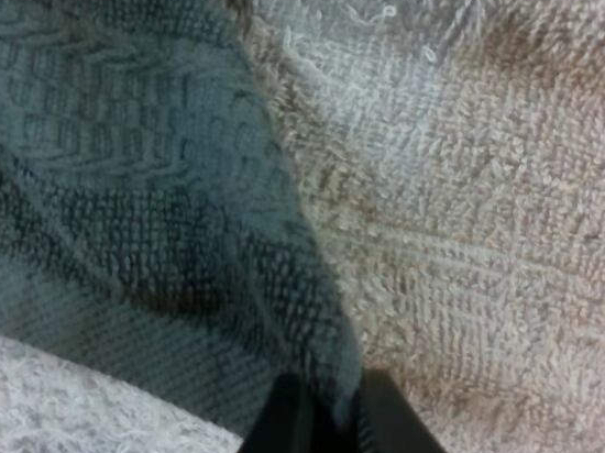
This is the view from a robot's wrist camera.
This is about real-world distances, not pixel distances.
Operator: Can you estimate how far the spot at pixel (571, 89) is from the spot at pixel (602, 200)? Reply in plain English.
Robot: Just about 2.5 cm.
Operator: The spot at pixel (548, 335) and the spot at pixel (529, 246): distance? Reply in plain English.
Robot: Roughly 2.2 cm in a straight line.
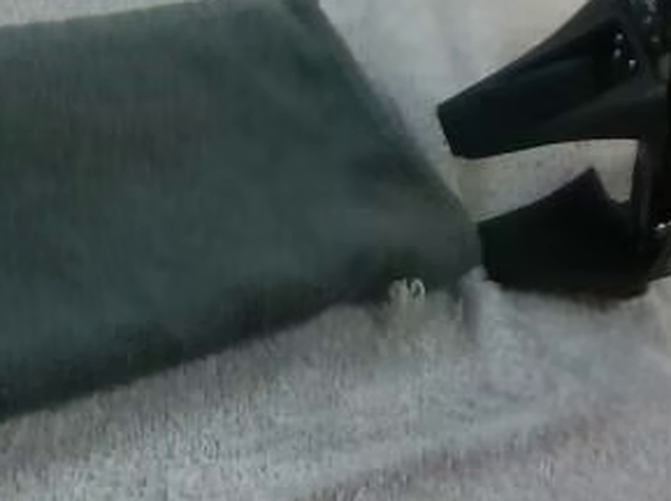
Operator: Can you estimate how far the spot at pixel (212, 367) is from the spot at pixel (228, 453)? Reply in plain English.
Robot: Just about 3.1 cm.
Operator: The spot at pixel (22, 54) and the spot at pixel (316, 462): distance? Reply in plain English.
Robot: Roughly 17.0 cm in a straight line.
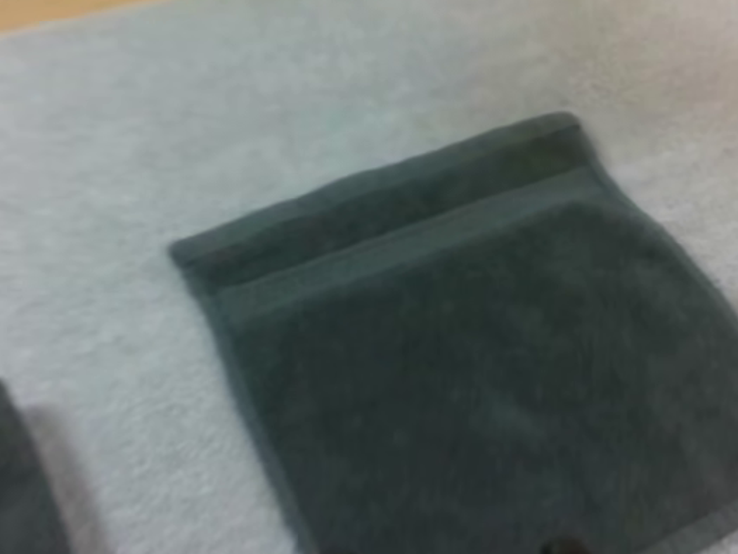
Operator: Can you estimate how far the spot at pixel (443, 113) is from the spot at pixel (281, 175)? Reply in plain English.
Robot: Just about 11.6 cm.
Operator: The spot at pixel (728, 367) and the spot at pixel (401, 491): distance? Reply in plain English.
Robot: Roughly 19.8 cm in a straight line.
